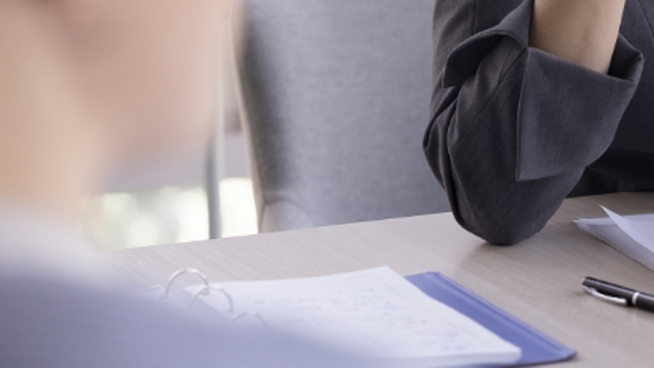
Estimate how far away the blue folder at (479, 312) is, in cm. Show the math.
Opposite edges: (405, 276), (554, 363)
True size: about 9.7 cm
Apparent size = sqrt((554 - 405)^2 + (363 - 276)^2) = 173 px
Focal length: about 2850 px
Distance = focal length * true size / apparent size = 2850 * 9.7 / 173 = 159.8 cm
